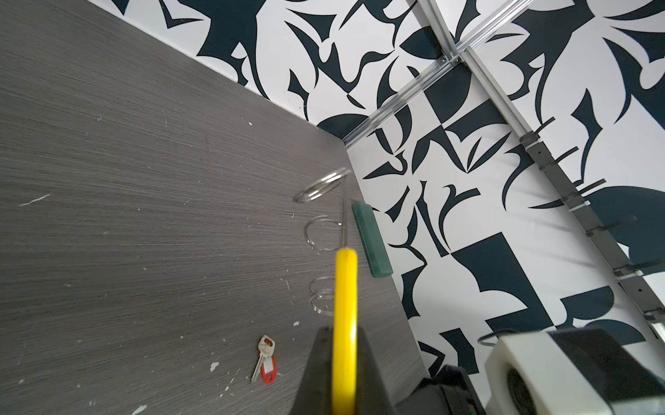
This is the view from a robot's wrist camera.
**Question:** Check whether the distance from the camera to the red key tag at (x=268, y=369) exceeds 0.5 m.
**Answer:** no

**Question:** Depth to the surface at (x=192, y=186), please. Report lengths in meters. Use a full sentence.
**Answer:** Measured from the camera, the surface at (x=192, y=186) is 0.394 m away.

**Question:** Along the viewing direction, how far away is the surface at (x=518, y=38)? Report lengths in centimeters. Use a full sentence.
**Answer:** From the viewpoint of this photo, the surface at (x=518, y=38) is 65.6 cm away.

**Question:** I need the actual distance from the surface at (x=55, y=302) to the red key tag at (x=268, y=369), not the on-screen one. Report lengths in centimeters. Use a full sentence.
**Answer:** The distance from the surface at (x=55, y=302) to the red key tag at (x=268, y=369) is 23.4 cm.

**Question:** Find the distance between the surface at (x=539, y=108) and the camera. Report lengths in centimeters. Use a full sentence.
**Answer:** The depth of the surface at (x=539, y=108) is 61.1 cm.

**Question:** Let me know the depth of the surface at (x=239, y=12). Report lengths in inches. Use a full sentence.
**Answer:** Seen from the camera, the surface at (x=239, y=12) lies at a depth of 19.7 in.

